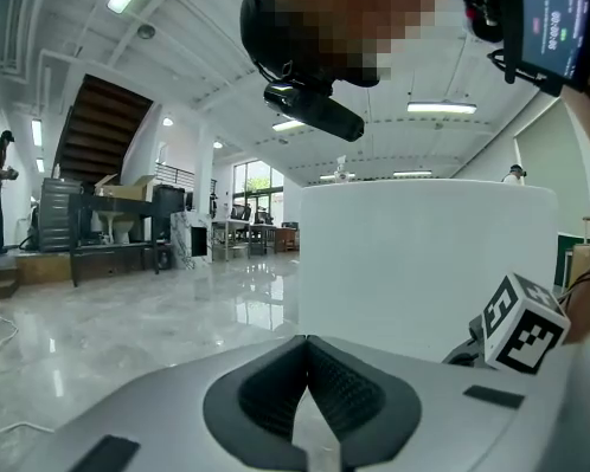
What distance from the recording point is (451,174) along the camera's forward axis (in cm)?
450.3

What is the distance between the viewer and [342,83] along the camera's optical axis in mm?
2359

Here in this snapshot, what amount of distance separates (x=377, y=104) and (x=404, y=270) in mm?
3680

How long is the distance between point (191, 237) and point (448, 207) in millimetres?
2755

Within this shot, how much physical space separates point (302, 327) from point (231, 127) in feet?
14.483

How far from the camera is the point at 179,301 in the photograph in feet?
3.658

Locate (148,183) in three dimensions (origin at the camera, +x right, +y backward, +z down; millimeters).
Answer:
(-2213, -2267, -811)

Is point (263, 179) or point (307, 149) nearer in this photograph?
point (307, 149)

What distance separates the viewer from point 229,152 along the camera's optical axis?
5.676 m

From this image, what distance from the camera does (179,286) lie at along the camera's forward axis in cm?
145.9

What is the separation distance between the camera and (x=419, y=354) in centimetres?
34.9

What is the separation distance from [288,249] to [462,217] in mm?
5018

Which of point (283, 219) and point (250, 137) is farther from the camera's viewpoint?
point (283, 219)

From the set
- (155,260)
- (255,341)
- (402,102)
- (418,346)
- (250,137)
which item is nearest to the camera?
(418,346)

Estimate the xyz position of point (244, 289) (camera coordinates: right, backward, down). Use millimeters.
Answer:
(-439, -1485, 460)

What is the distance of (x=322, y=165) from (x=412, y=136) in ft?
8.826

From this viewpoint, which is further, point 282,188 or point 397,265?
point 282,188

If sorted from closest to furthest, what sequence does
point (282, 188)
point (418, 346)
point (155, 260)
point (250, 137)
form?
point (418, 346) → point (155, 260) → point (250, 137) → point (282, 188)

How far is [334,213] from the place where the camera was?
0.447m

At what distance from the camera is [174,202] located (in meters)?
2.857

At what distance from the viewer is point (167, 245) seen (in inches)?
99.05

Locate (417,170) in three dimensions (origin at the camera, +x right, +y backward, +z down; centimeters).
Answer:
(367.7, -461.6, -202.7)

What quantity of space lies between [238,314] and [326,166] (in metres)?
5.255
